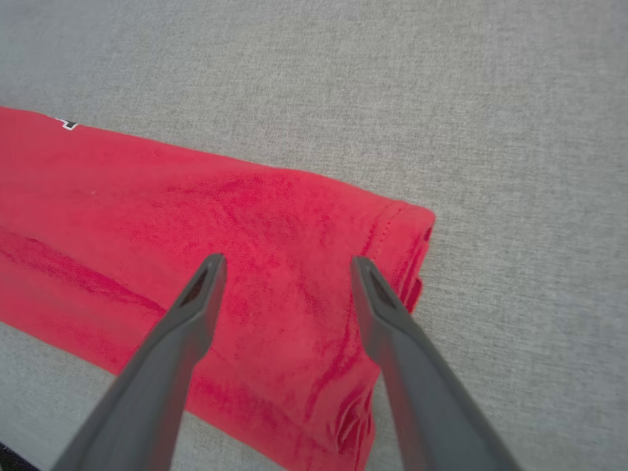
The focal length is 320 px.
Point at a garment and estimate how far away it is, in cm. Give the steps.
Pixel: (68, 221)
Edges: (104, 368), (173, 145)
Size in pixels = √((173 − 104)² + (368 − 145)²) = 233 px
Real size ≈ 13.2 cm
Depth = focal length × real size / size in pixels = 320 × 13.2 / 233 = 18.1 cm
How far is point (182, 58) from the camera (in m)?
0.220
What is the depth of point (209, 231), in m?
0.167
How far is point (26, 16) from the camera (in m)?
0.310
